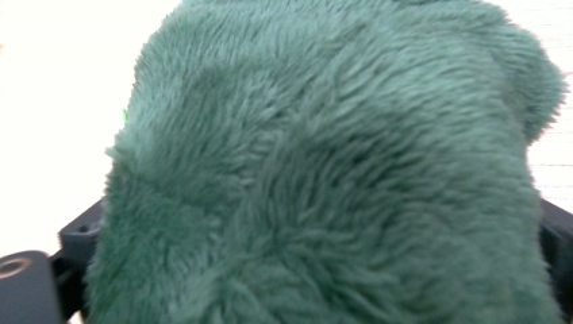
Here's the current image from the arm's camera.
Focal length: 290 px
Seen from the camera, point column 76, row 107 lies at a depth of 13.1 cm.
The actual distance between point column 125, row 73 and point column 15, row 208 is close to 7.2 cm.
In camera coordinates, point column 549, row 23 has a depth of 11.1 cm.
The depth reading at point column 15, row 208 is 12.0 cm.
